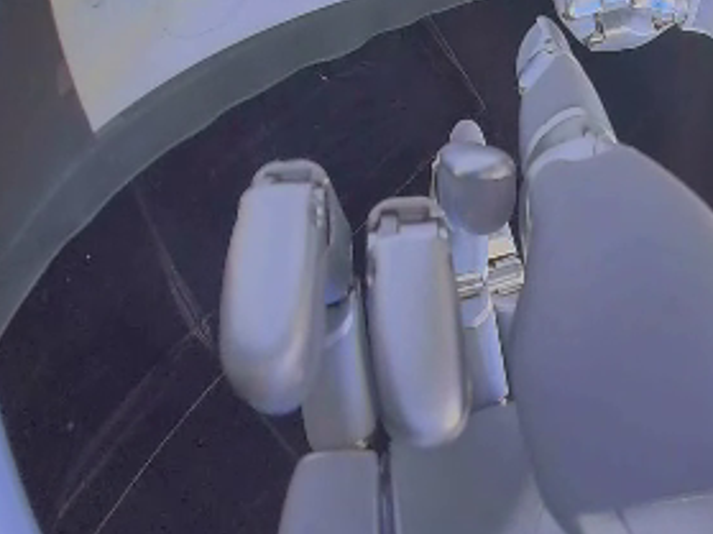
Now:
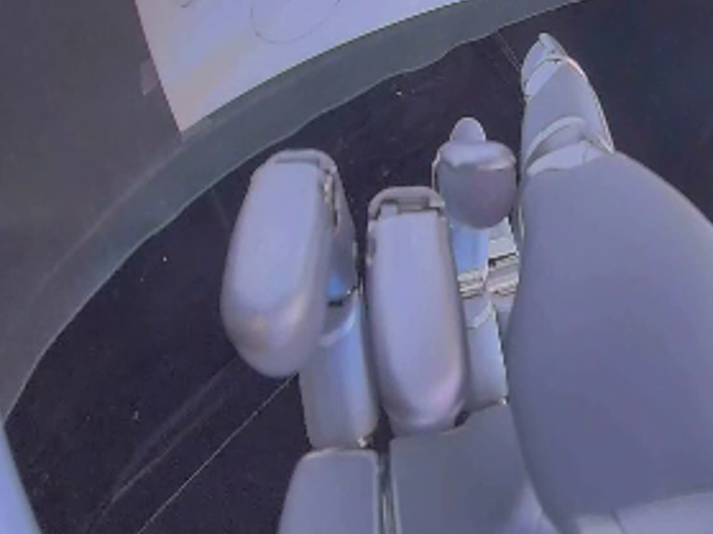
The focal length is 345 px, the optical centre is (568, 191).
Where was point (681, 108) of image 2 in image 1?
[611, 100]
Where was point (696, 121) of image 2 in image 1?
[626, 113]
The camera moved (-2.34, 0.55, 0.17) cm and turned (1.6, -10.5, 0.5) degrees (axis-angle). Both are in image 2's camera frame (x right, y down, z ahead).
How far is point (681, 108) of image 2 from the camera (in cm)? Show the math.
In image 1: (611, 100)
Lens distortion: too large to triangulate
Depth ≈ 101.1 cm
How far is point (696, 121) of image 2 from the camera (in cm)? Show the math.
In image 1: (626, 113)
Lens distortion: too large to triangulate
Depth ≈ 100.8 cm
